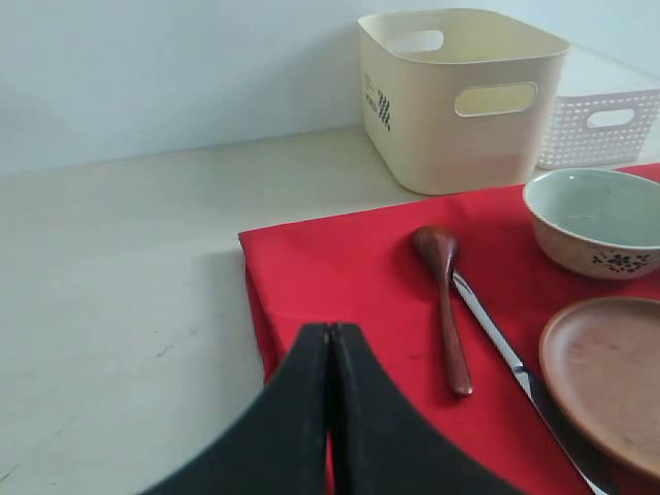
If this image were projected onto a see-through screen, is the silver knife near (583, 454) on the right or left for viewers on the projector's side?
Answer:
right
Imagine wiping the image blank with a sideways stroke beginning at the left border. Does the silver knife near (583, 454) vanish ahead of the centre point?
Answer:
no
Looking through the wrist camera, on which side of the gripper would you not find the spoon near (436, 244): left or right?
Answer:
left
